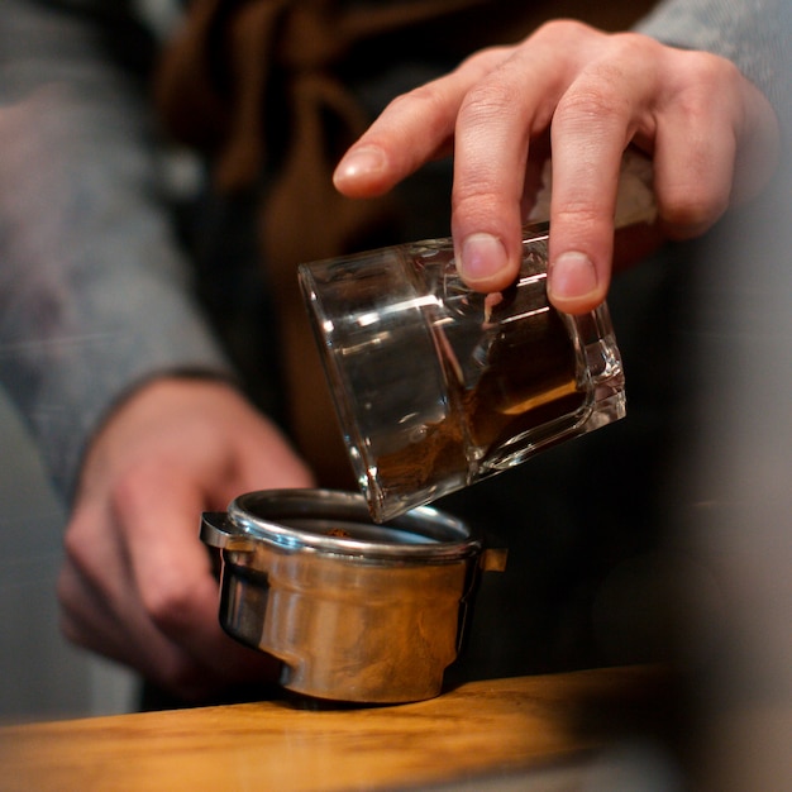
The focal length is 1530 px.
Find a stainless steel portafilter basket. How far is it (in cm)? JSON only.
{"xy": [346, 591], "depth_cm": 41.6}
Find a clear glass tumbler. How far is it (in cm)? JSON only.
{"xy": [453, 368], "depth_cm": 40.4}
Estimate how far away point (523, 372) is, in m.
0.41
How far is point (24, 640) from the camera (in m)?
0.41
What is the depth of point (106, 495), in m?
0.55
